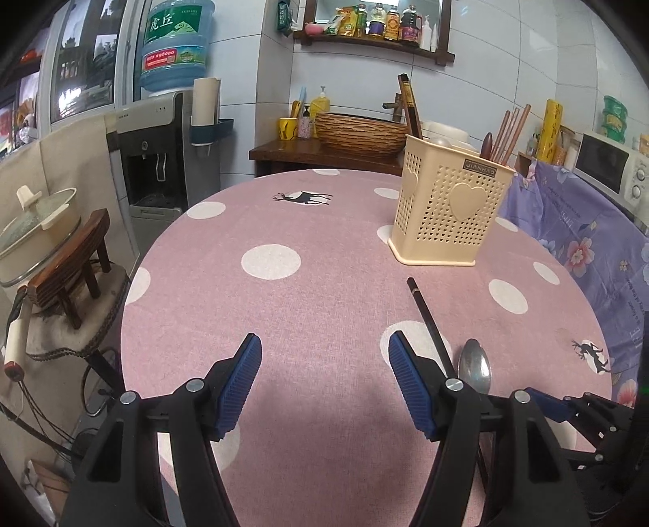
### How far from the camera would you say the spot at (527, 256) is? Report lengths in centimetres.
Approx. 38.1 centimetres.

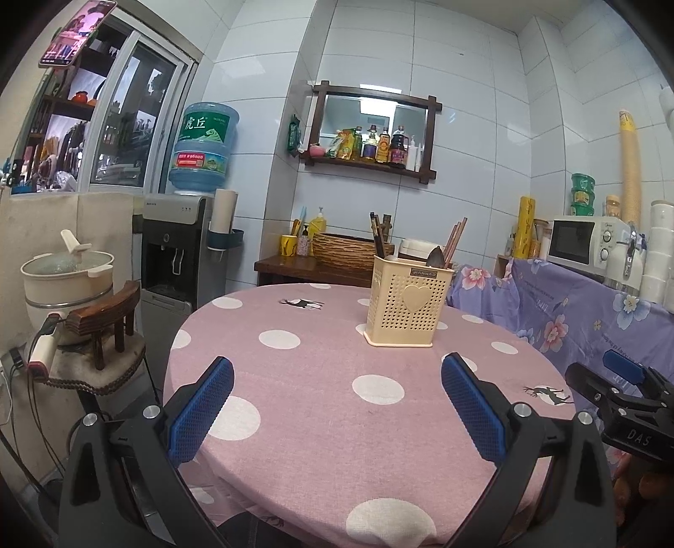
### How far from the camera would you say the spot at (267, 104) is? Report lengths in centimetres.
Approx. 96.5 centimetres.

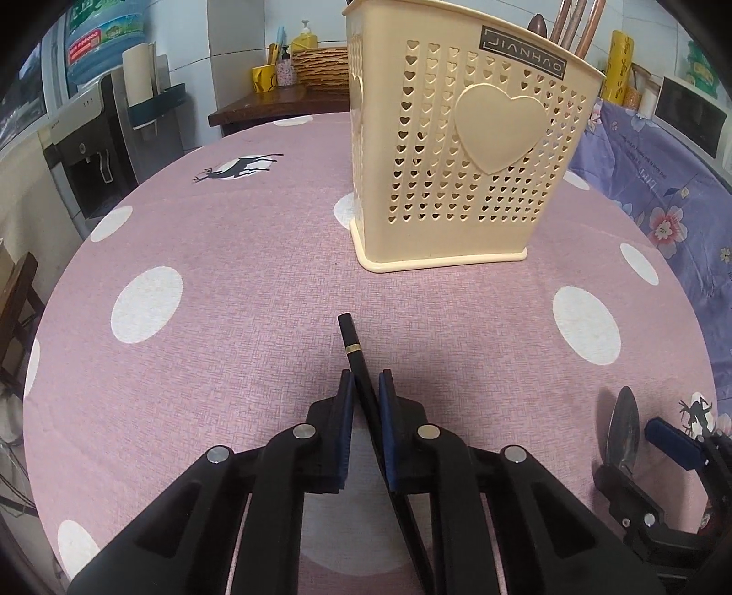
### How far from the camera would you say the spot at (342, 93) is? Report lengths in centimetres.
Approx. 57.1 centimetres.

